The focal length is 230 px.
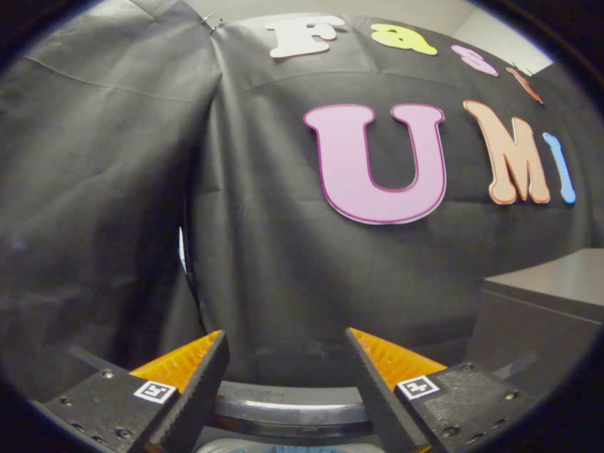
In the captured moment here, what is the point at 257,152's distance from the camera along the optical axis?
38.5 cm

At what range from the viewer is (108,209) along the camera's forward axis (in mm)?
226

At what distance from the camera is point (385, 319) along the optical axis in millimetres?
318

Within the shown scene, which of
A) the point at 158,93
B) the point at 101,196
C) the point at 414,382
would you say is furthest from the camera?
the point at 158,93

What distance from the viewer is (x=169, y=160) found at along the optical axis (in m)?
0.322

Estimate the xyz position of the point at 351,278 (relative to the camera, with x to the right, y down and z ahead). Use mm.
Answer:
(75, 88, 336)

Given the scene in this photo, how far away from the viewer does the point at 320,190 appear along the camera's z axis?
1.212ft

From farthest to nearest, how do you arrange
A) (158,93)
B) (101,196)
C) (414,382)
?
(158,93)
(101,196)
(414,382)

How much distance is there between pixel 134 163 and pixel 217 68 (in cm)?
35.8

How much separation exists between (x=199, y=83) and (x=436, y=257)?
573 millimetres

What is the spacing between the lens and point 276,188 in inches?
14.74

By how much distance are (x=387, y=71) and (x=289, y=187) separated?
0.365 metres

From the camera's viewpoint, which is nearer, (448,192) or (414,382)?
(414,382)

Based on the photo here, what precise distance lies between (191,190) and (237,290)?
221mm

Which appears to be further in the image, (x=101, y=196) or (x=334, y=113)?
(x=334, y=113)

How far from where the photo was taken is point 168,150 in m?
0.318

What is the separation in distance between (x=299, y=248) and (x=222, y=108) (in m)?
0.351

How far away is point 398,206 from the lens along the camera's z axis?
33.8 centimetres

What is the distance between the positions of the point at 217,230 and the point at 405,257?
306mm

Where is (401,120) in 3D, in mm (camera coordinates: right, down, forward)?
(181, -221, 355)

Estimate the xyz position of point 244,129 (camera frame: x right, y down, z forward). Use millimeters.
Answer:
(-105, -208, 392)

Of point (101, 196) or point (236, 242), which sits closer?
point (101, 196)

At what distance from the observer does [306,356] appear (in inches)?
13.05
